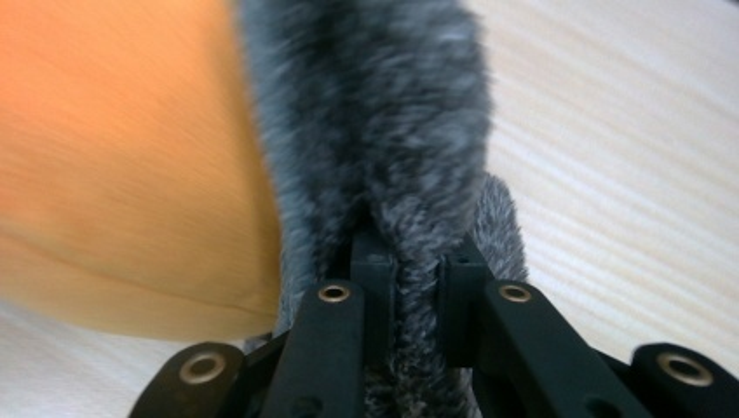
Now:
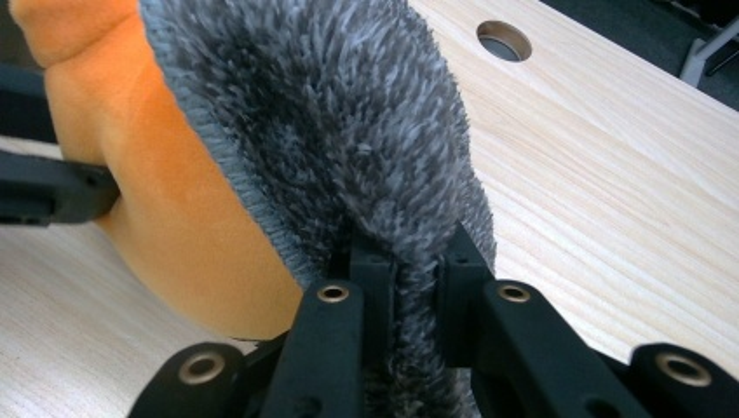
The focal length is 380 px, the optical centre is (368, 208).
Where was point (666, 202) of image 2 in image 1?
[668, 116]
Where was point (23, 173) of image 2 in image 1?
moved
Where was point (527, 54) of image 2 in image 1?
out of view
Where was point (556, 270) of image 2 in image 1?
[541, 201]
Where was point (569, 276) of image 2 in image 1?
[555, 206]
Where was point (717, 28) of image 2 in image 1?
out of view
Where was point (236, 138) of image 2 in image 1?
moved
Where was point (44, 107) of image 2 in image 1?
moved
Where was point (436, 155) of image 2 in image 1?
moved
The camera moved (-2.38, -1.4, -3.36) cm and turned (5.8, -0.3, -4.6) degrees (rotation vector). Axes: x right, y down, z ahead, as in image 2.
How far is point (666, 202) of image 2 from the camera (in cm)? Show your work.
Match in image 1: (668, 116)
Lens distortion: small
With the camera's turn undone = (668, 116) rotated by (-5.8, 0.3, 4.6) degrees = (671, 179)
Shift in y = 179 - 202 = -23 px
Pixels from centre = 179 - 208 = -29 px
Depth = (focal length * move down - pixels from centre * move ahead) / shift = (380 * (-1.4) - (-29) * (-3.36)) / (-23) = (-532 - 97.44) / (-23) = -629.44 / (-23) = 27.4 cm
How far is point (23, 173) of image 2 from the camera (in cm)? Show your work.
Match in image 1: it moved, so can't triangulate
Estimated depth ~ 9.6 cm
